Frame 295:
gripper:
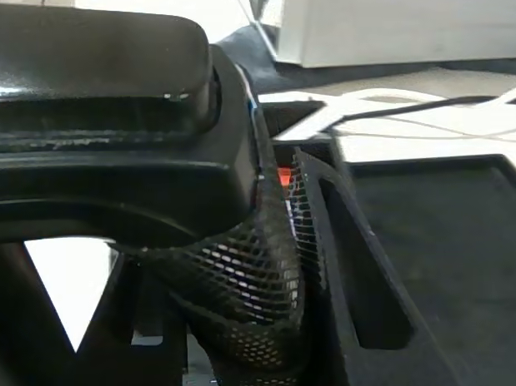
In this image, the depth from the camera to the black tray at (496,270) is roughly 412 mm.
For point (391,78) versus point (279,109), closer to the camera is point (279,109).
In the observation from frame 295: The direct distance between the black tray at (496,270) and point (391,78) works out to 274 mm.
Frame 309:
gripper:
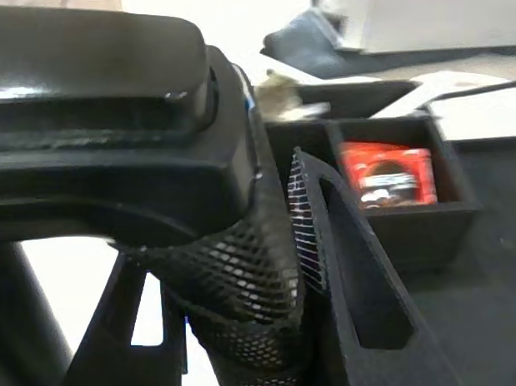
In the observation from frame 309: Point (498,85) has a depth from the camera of 565 mm.
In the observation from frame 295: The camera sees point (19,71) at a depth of 63 mm.
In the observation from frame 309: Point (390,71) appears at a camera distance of 617 mm.
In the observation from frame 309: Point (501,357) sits 358 mm from the camera.
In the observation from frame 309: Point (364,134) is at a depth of 408 mm.
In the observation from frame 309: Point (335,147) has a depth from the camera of 371 mm.
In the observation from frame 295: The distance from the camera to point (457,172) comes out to 496 mm.
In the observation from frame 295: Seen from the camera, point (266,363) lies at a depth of 87 mm.
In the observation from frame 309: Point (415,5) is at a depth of 586 mm.
